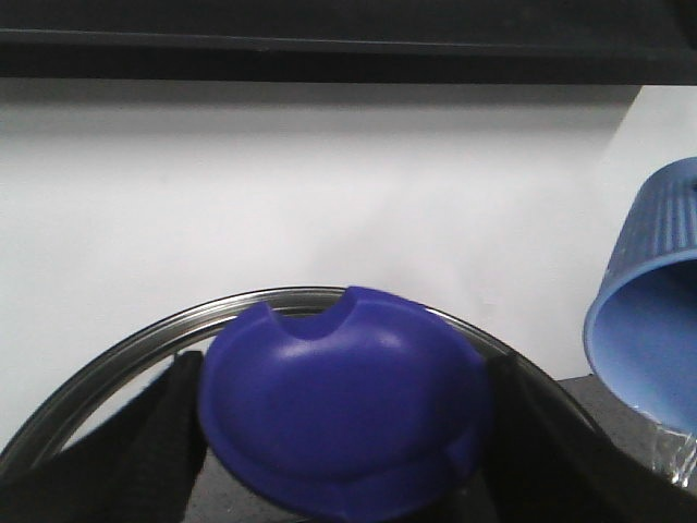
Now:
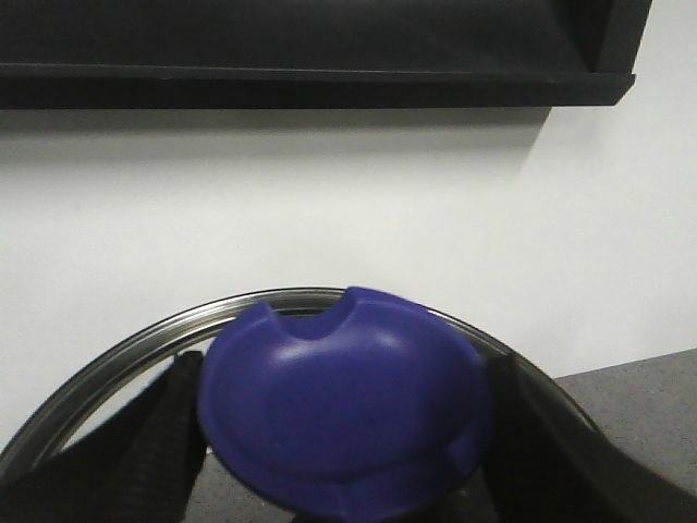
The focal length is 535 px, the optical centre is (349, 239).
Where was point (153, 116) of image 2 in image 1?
[235, 89]
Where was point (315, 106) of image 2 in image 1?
[402, 80]
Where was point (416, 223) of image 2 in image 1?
[489, 205]
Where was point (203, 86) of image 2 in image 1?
[293, 58]
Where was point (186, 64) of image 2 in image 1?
[278, 36]
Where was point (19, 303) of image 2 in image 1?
[102, 270]
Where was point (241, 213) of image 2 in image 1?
[315, 189]
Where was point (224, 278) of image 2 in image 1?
[295, 254]
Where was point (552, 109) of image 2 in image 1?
[643, 88]
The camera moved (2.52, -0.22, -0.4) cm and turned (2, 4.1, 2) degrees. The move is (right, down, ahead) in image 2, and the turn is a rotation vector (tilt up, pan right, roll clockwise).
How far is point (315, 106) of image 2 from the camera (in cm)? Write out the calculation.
In image 1: (402, 80)
Lens distortion: small
Corrected for the turn = (402, 80) rotated by (-2, -4.1, -2) degrees = (358, 100)
Parallax in x = 358 - 315 = 43 px
Pixels from centre = 358 - 349 = 9 px
Depth = (focal length · move right - pixels from centre · move ahead) / parallax = (535 · 2.52 - 9 · (-0.4)) / 43 = (1348.2 - (-3.6)) / 43 = 1351.8 / 43 = 31.4 cm
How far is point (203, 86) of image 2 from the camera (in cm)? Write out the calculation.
In image 1: (293, 58)
Lens distortion: small
Corrected for the turn = (293, 58) rotated by (-2, -4.1, -2) degrees = (249, 80)
Parallax in x = 249 - 203 = 46 px
Pixels from centre = 249 - 349 = -100 px
Depth = (focal length · move right - pixels from centre · move ahead) / parallax = (535 · 2.52 - (-100) · (-0.4)) / 46 = (1348.2 - 40) / 46 = 1308.2 / 46 = 28.4 cm
